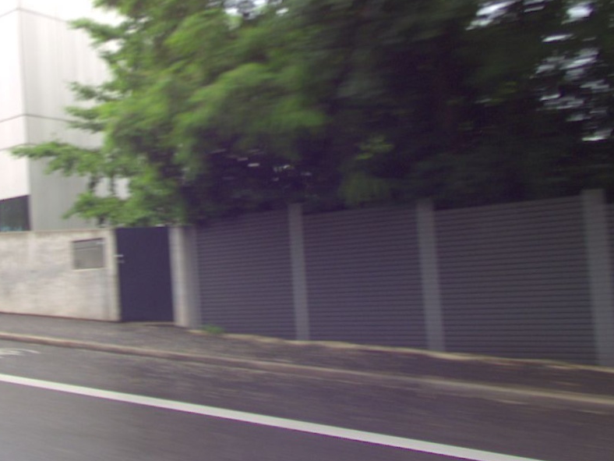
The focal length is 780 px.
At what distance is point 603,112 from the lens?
11264 mm

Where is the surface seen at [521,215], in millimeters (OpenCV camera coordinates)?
(2316, -160, 9241)

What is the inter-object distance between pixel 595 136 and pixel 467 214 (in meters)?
2.25

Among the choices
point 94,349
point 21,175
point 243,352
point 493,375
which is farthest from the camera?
point 21,175

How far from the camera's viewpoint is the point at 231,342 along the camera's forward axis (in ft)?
33.9

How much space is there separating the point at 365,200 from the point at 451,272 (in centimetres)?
174

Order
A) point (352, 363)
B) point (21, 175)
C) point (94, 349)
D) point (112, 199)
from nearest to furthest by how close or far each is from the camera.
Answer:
point (352, 363), point (94, 349), point (112, 199), point (21, 175)

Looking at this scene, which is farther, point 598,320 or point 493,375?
point 598,320

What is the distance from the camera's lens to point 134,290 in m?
11.9

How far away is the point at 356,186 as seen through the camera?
429 inches

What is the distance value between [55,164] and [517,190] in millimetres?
8520

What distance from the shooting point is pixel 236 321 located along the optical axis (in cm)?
1111

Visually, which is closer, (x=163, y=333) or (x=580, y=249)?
(x=580, y=249)

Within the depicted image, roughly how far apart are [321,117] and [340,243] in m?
2.08

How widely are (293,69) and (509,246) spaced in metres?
3.11

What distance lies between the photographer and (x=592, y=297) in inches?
347

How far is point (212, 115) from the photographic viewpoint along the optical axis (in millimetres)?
8963

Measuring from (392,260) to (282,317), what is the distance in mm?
1732

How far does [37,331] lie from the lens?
11.5 metres

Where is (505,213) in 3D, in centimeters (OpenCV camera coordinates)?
(216, -19, 928)

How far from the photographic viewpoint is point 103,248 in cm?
1239

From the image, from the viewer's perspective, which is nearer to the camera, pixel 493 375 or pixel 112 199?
pixel 493 375

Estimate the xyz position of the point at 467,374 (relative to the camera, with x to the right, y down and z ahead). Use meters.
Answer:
(1.62, 1.45, 8.50)
